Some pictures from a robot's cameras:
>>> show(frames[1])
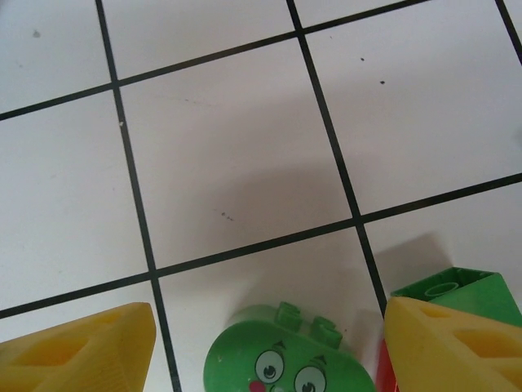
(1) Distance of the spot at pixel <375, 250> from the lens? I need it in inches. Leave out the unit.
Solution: 5.8
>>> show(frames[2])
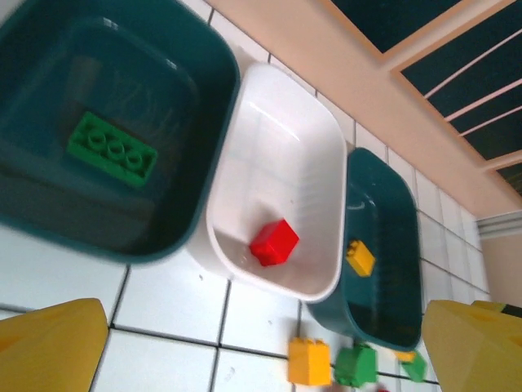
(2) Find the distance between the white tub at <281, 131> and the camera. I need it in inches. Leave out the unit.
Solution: 17.0
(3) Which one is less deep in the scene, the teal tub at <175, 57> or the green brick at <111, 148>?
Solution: green brick
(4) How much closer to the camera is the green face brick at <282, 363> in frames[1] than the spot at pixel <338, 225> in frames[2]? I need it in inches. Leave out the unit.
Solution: 9.5
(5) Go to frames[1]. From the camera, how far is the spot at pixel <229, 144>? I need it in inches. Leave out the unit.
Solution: 6.3
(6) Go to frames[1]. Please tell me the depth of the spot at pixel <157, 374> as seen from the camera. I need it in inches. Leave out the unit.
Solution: 5.7
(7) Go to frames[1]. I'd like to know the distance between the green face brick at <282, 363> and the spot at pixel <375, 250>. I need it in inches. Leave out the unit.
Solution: 2.6
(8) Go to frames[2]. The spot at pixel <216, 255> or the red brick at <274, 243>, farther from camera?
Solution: red brick at <274, 243>
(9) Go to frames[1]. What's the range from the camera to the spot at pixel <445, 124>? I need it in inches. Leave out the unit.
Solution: 6.0
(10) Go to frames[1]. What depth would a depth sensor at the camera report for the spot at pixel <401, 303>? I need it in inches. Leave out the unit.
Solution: 3.3
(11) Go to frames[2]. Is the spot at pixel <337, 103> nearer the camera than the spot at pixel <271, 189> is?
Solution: no
